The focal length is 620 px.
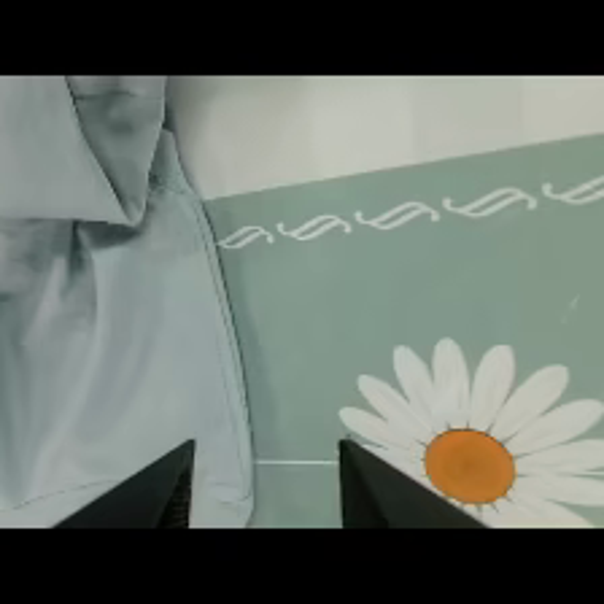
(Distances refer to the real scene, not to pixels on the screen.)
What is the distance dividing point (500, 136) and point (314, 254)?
0.087 metres

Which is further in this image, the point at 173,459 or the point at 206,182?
the point at 206,182

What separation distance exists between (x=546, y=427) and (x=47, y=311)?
25.8cm

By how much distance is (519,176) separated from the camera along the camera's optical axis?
0.760 ft

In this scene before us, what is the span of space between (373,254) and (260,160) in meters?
0.063

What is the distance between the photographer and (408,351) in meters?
0.270

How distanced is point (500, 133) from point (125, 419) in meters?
0.237

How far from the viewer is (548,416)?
0.257 metres

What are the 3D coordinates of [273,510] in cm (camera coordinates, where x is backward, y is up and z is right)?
(-32.9, -9.3, 0.6)

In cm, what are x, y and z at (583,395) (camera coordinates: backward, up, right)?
(-24.9, -2.3, 12.9)

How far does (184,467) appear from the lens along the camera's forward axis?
0.564 feet

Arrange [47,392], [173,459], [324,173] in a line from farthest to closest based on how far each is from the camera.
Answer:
[47,392]
[324,173]
[173,459]

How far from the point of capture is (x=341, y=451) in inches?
7.45

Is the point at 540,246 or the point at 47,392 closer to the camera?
the point at 540,246

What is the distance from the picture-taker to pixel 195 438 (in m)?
0.332

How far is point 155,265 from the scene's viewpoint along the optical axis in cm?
30.6

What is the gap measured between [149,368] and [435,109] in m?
0.187

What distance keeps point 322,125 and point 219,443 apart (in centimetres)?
16.8

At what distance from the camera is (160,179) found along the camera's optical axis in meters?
0.288

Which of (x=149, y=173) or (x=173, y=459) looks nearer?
(x=173, y=459)

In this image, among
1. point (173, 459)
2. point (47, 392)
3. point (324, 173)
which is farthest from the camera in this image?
point (47, 392)

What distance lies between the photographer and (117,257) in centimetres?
31.3

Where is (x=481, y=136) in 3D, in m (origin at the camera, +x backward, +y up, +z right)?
(-0.232, 0.075, 0.082)
